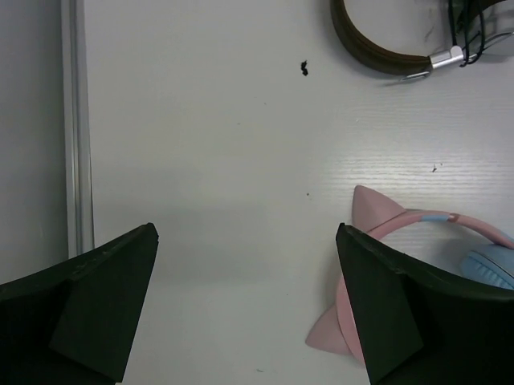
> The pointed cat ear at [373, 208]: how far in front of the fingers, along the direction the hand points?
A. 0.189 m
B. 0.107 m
B. 0.107 m
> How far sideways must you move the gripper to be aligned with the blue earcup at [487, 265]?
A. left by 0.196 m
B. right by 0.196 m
B. right by 0.196 m
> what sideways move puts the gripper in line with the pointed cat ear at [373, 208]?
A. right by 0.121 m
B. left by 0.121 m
A. right by 0.121 m
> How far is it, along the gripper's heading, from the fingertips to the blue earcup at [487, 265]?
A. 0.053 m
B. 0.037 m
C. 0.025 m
B. 0.037 m
